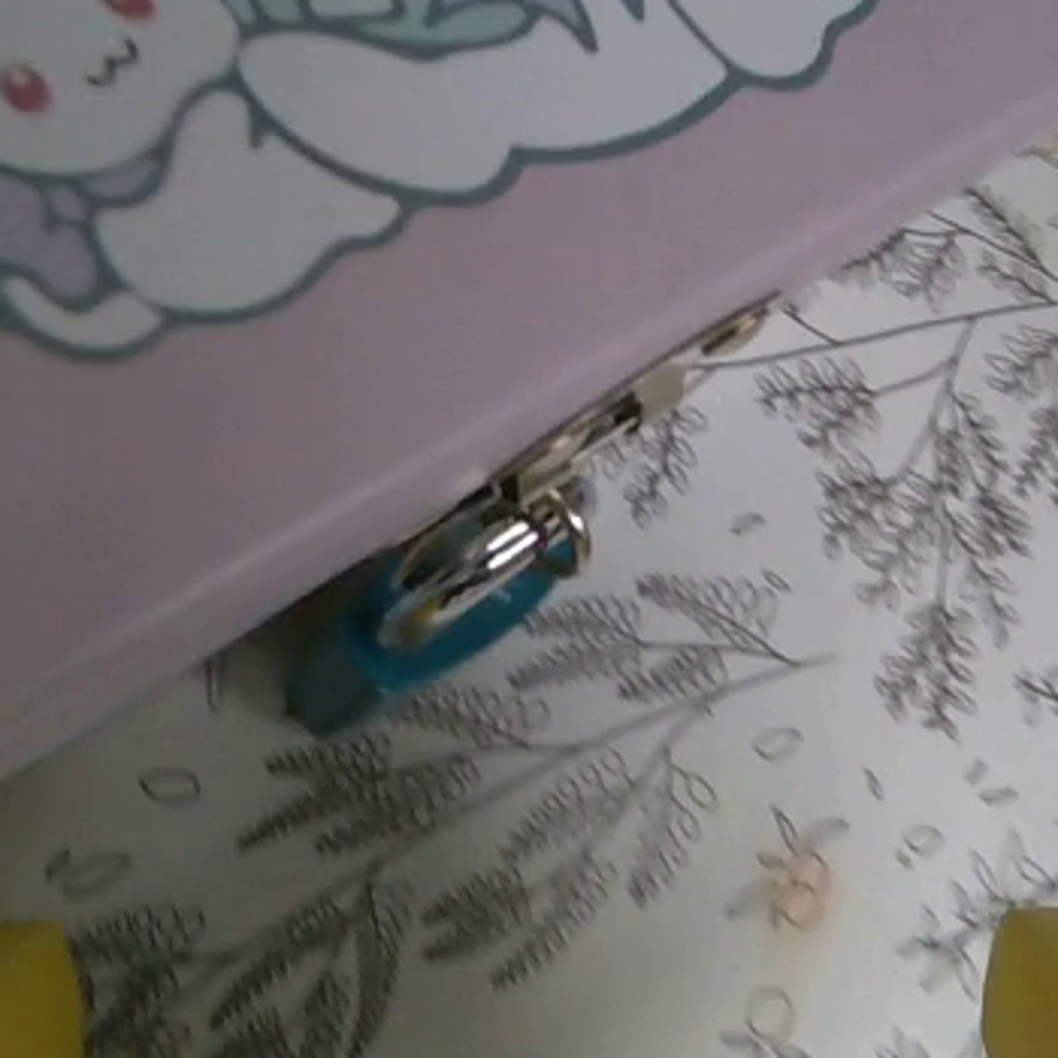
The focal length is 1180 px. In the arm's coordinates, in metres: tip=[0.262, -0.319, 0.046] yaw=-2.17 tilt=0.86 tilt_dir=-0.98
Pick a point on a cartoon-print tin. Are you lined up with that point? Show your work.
Cartoon-print tin: pixel (288, 204)
Going straight down, the gripper lands at: (417, 961)
Error right in the picture ≈ -0.032 m
Error up in the picture ≈ 0.034 m
Picture right, in the arm's axes = (cos(yaw), sin(yaw)) = (cos(-2.17), sin(-2.17)) = (-0.564, -0.826)
Picture up, in the arm's axes = (-sin(yaw), cos(yaw)) = (0.826, -0.564)
Move = error right × picture right + error up × picture up = -0.032 × (-0.564, -0.826) + 0.034 × (0.826, -0.564) = (0.046, 0.007) m
New position = tip + move = (0.262, -0.319) + (0.046, 0.007) = (0.308, -0.312) m
Length of the move = √(0.046² + 0.007²) = 0.047 m
Lined up (within 0.02 m)? 0.047 ≥ 0.02, so no
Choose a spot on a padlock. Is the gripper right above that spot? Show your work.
Padlock: pixel (415, 633)
Going straight down, the gripper lands at: (417, 961)
Error right in the picture ≈ -0.011 m
Error up in the picture ≈ 0.027 m
Picture right, in the arm's axes = (cos(yaw), sin(yaw)) = (cos(-2.17), sin(-2.17)) = (-0.564, -0.826)
Picture up, in the arm's axes = (-sin(yaw), cos(yaw)) = (0.826, -0.564)
Move = error right × picture right + error up × picture up = -0.011 × (-0.564, -0.826) + 0.027 × (0.826, -0.564) = (0.029, -0.006) m
New position = tip + move = (0.262, -0.319) + (0.029, -0.006) = (0.291, -0.325) m
Length of the move = √(0.029² + (-0.006)²) = 0.030 m
Lined up (within 0.02 m)? 0.030 ≥ 0.02, so no
